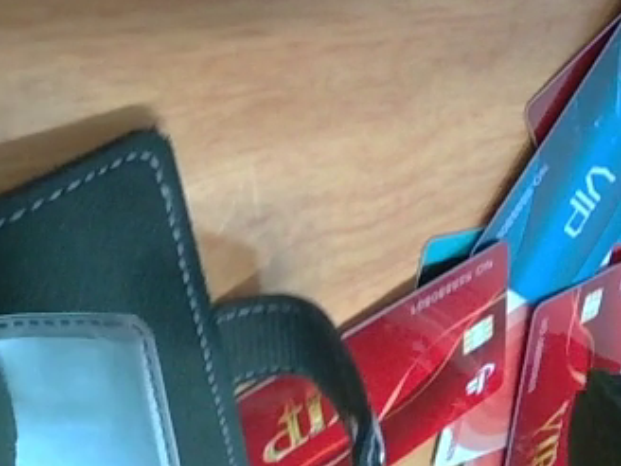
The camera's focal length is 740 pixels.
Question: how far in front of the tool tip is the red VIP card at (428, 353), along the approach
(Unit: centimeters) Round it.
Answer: 7

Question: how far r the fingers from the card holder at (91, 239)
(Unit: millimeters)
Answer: 41

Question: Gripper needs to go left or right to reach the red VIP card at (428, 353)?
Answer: right

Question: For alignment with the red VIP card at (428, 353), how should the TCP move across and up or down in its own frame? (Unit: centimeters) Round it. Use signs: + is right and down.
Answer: [3, 6]

